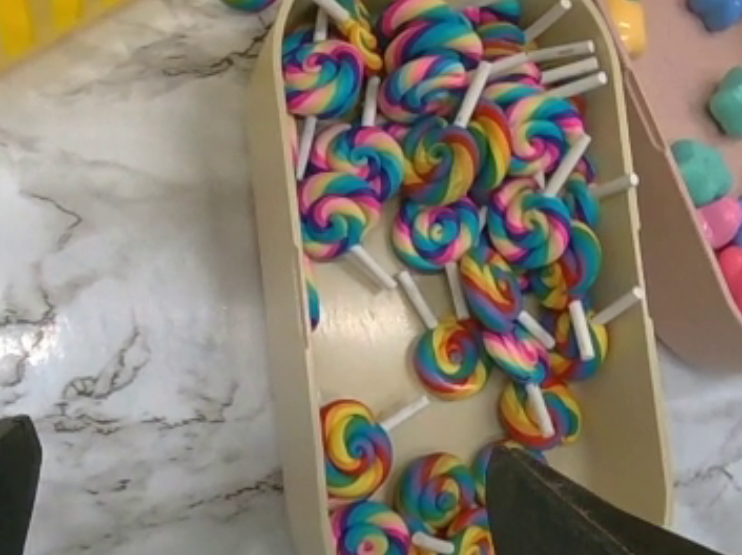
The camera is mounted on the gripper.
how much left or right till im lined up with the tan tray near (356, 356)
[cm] Right: 2.6 cm.
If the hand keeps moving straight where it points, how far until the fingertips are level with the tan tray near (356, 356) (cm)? 7.8 cm.
